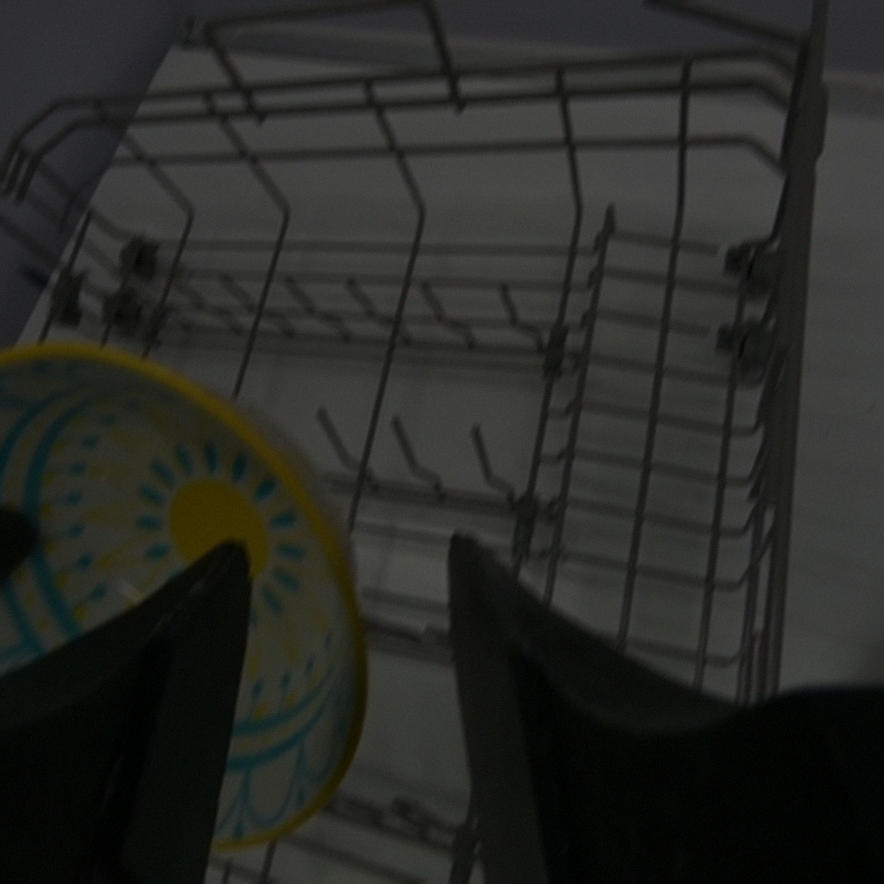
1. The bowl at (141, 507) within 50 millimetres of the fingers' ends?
no
